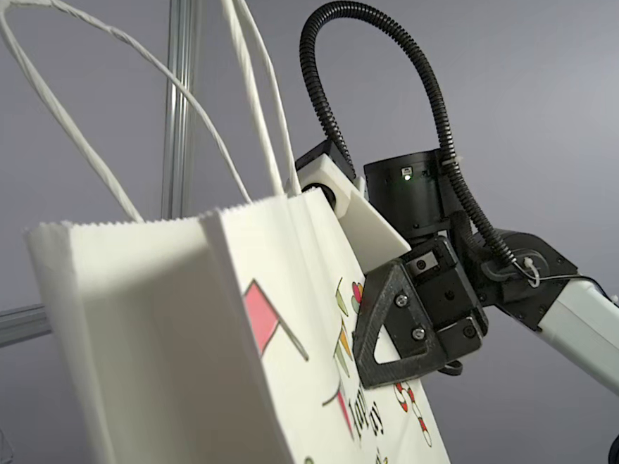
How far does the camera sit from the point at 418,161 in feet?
1.095

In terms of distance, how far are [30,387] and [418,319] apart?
0.656 meters

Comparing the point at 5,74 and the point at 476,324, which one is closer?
the point at 476,324

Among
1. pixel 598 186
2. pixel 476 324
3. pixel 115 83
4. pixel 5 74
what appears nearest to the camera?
pixel 476 324

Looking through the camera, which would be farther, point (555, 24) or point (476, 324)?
point (555, 24)

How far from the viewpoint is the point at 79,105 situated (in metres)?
0.734

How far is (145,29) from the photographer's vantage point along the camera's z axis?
848 mm

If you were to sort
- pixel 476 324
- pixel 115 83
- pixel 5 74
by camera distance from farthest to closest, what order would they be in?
pixel 115 83 > pixel 5 74 > pixel 476 324

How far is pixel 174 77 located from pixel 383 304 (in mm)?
730

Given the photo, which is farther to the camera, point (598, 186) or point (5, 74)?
point (598, 186)

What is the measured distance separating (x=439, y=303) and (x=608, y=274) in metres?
0.550

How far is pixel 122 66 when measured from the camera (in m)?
0.804

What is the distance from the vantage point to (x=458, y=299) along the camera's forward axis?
0.262 metres

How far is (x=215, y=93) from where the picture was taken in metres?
0.902

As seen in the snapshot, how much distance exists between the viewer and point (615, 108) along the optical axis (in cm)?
66.9

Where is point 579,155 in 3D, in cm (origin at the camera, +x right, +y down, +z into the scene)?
(39.8, -10.2, 68.6)

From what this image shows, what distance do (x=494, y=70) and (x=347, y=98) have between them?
0.764ft

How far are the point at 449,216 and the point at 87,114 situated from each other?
613 mm

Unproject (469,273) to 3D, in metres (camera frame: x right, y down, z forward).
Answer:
(0.112, 0.028, 0.323)

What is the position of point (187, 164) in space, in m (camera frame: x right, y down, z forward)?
(-0.226, -0.115, 0.928)

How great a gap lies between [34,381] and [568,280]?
707 millimetres

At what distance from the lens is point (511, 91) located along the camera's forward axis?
720mm

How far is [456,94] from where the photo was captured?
749 mm
